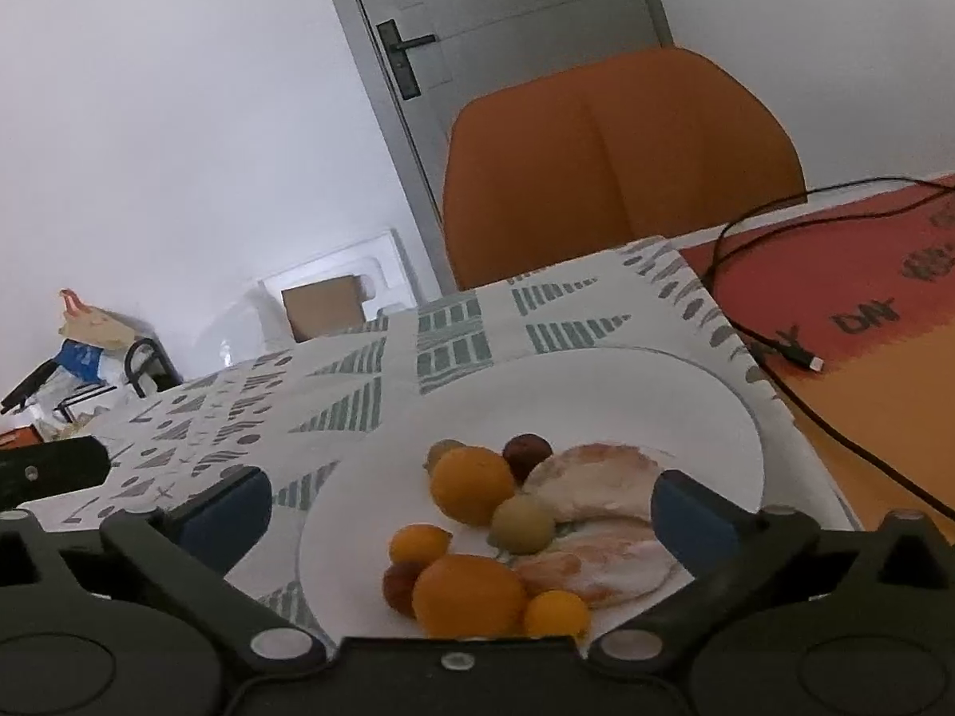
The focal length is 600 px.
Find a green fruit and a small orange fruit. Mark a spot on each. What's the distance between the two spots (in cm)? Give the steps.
Green fruit: pixel (522, 528), depth ≈ 24.4 cm
Small orange fruit: pixel (473, 481), depth ≈ 26.3 cm
Gap in the image plane ≈ 2.6 cm
Depth gap = 26.3 - 24.4 = 1.9 cm
Total distance = sqrt(gap in the image plane^2 + depth gap^2) = sqrt(2.6^2 + 1.9^2) = 3.2 cm
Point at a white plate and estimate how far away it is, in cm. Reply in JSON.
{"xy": [655, 402], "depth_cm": 27.8}
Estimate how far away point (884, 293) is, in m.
0.332
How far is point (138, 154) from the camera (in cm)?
164.0
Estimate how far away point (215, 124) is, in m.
1.614
